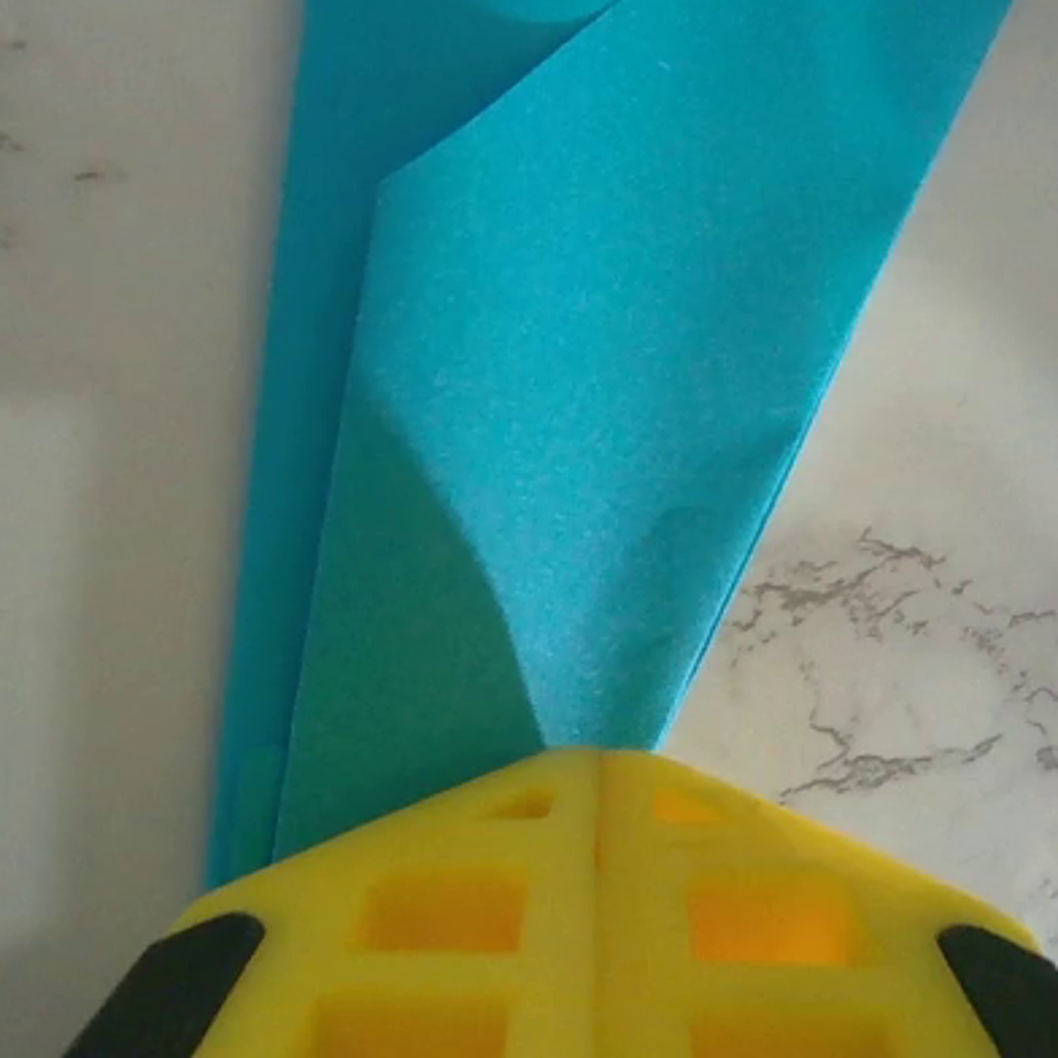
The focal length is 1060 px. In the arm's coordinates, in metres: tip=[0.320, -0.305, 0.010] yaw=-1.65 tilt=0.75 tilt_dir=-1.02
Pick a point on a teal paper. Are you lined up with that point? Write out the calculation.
Teal paper: at (592, 379)
Going straight down, the gripper lands at: (595, 808)
Gap right in the picture ≈ -0.001 m
Gap up in the picture ≈ 0.039 m
Picture right, in the arm's axes = (cos(yaw), sin(yaw)) = (cos(-1.65), sin(-1.65)) = (-0.079, -0.997)
Picture up, in the arm's axes = (-sin(yaw), cos(yaw)) = (0.997, -0.079)
Move = gap right × picture right + gap up × picture up = -0.001 × (-0.079, -0.997) + 0.039 × (0.997, -0.079) = (0.039, -0.002) m
Target = tip + move = (0.320, -0.305) + (0.039, -0.002) = (0.359, -0.307) m
Distance to move = √(0.039² + (-0.002)²) = 0.039 m
Lined up (within 0.02 m)? 0.039 ≥ 0.02, so no
